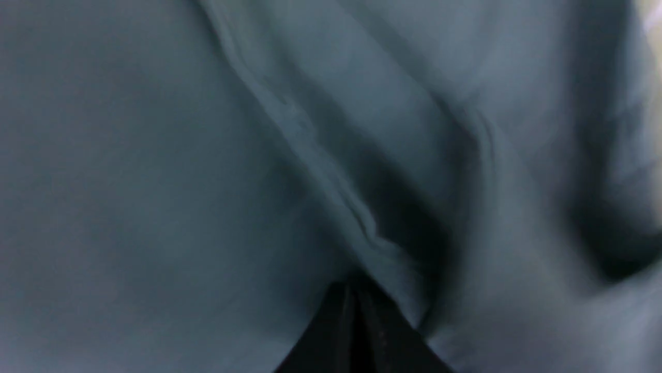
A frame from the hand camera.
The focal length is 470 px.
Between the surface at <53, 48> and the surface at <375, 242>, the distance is 8.2 cm.
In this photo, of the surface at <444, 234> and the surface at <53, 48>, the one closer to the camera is the surface at <53, 48>.
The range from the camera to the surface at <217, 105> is 11.2 cm.
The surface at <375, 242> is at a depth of 11.6 cm.
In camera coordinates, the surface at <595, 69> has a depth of 11.8 cm.
